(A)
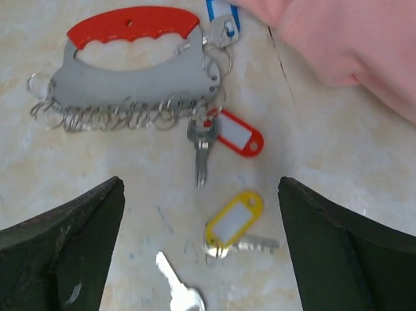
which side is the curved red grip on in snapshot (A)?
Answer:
left
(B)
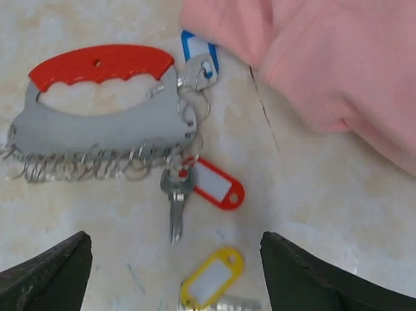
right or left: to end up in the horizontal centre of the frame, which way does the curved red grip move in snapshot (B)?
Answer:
right
